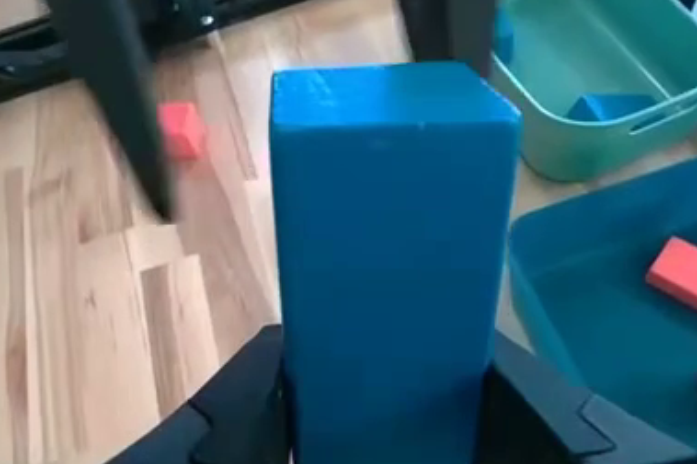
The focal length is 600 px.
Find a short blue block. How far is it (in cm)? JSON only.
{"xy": [396, 135], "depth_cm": 7.0}
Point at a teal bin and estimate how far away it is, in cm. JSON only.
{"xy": [611, 37], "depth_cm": 45.0}
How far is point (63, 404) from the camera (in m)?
0.388
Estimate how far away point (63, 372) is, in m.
0.399
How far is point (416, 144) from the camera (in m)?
0.071
